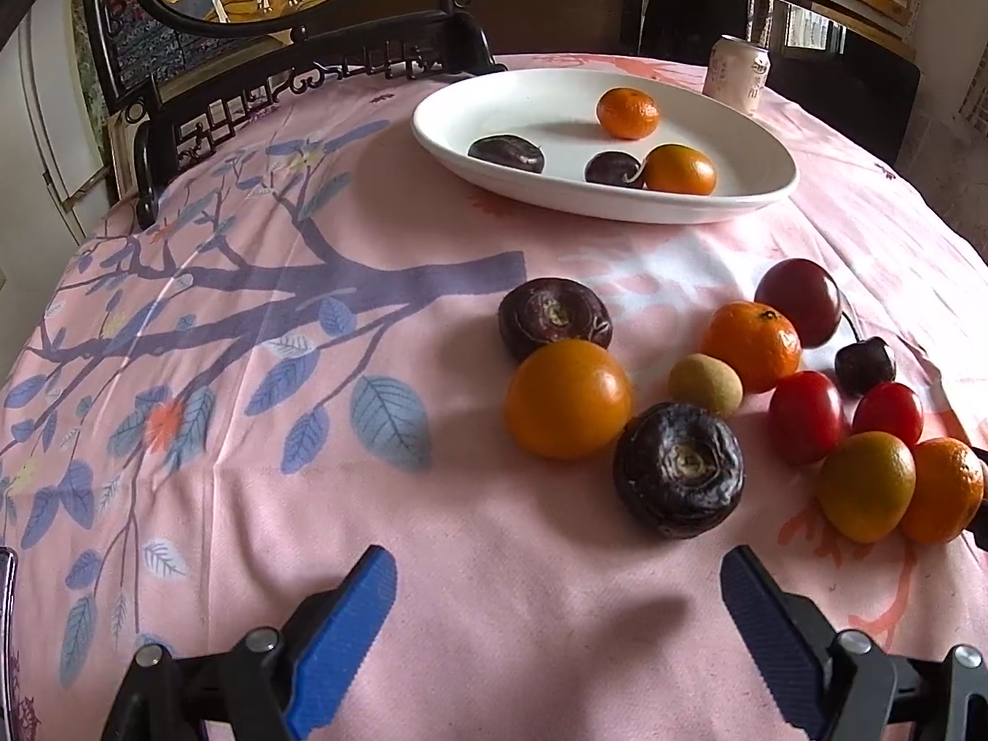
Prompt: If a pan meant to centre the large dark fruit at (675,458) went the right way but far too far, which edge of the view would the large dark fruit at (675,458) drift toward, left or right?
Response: left

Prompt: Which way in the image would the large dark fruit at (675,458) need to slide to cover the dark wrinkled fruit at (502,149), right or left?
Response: left

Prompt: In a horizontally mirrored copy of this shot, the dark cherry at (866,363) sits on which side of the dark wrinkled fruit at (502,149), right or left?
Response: left

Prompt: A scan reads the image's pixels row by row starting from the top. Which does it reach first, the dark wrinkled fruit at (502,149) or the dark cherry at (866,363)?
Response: the dark wrinkled fruit

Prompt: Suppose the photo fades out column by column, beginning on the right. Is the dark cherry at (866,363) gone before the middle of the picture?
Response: yes

